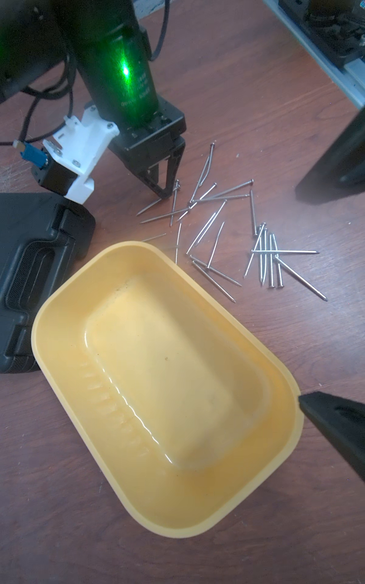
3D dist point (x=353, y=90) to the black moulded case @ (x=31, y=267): 0.476 metres
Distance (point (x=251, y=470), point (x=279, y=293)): 0.171 metres
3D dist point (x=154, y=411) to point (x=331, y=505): 0.177 metres
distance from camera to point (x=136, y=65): 0.171 metres
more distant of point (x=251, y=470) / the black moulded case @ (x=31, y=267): The black moulded case @ (x=31, y=267)
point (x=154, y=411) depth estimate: 0.235 metres
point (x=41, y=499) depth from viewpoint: 0.242 metres
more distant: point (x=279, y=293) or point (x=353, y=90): Point (x=353, y=90)
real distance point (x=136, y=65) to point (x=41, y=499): 0.456 metres
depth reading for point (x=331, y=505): 0.187 metres
